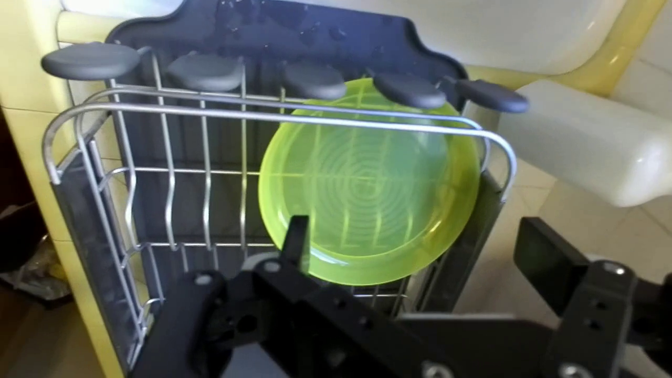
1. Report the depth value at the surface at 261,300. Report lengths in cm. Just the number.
11.2
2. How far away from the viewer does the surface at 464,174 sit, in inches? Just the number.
13.5
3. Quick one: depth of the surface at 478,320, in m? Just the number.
0.096
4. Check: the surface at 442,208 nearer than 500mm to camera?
yes
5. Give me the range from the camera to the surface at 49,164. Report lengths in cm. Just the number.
23.8
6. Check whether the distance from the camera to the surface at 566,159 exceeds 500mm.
no
